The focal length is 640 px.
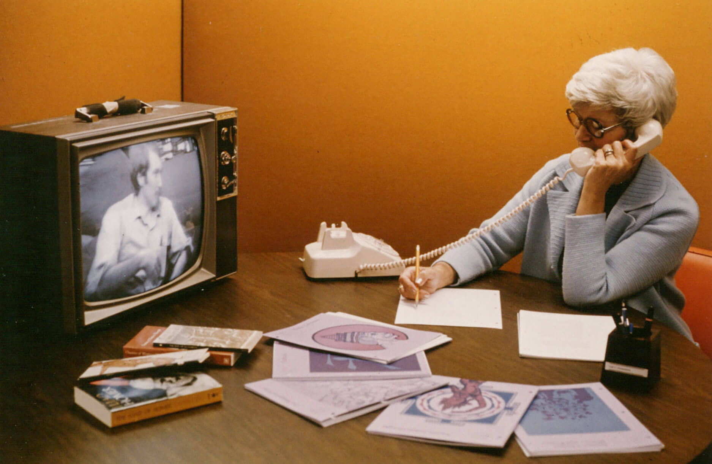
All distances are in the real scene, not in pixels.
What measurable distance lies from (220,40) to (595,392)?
6.15ft

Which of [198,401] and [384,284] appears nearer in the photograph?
[198,401]

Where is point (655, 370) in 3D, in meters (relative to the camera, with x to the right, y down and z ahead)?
(0.53, 0.24, 1.13)

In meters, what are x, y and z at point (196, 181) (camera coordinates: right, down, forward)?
(-0.37, -0.12, 1.50)

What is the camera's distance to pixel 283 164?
2541 millimetres

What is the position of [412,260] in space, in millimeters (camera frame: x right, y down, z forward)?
(154, 77, 1739)

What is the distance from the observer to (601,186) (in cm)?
159

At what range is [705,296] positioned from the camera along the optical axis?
1742 millimetres

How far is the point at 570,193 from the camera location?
1.75m

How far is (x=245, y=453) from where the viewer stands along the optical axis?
0.90 m

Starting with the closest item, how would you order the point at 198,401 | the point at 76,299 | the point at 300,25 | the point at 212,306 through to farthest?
the point at 198,401
the point at 76,299
the point at 212,306
the point at 300,25

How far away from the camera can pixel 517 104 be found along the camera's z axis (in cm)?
242

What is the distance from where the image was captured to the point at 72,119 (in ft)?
4.27

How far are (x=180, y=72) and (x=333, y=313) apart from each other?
143 centimetres

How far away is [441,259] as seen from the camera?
5.62ft

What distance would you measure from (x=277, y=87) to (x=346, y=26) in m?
0.34

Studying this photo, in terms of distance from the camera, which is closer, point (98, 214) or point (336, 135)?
point (98, 214)

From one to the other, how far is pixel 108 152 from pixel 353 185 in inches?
55.3

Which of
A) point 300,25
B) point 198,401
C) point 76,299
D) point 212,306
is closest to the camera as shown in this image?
point 198,401

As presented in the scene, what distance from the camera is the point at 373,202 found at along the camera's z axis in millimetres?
2580

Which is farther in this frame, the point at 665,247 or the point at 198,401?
the point at 665,247

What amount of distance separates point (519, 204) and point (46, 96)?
136 centimetres

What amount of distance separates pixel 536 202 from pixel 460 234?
756 millimetres
